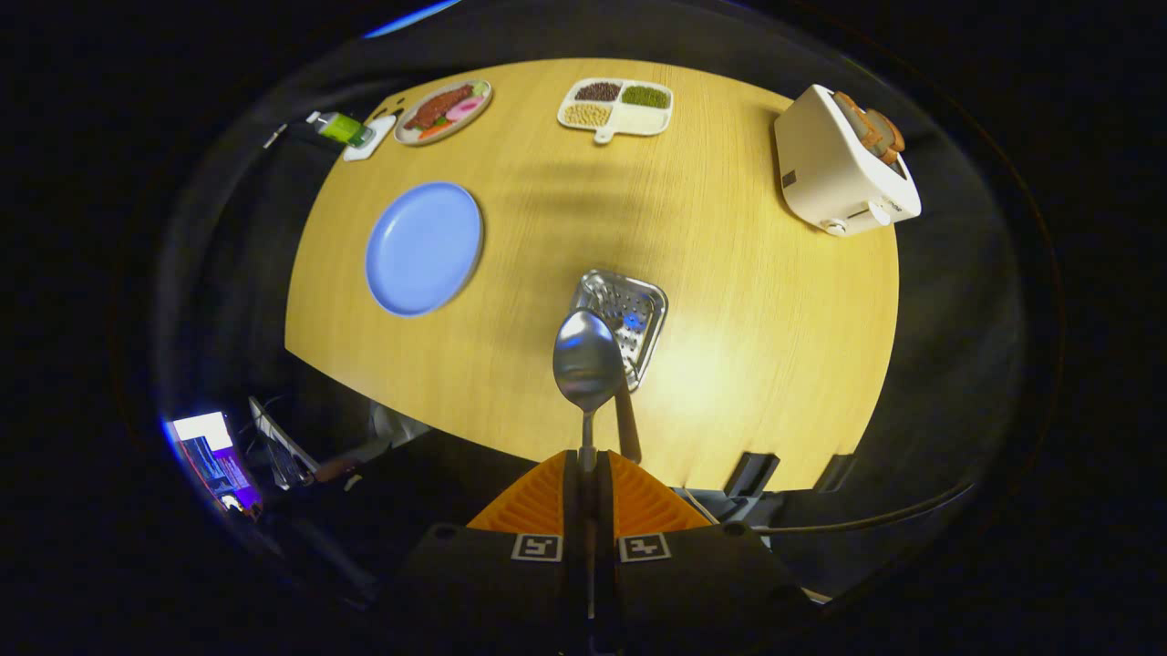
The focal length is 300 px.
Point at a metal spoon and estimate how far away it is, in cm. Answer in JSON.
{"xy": [585, 393], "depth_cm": 14.6}
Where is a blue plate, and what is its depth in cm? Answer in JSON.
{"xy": [427, 230], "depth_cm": 34.4}
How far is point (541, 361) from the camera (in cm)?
33.9
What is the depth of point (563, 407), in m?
0.339
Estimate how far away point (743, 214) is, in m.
0.300
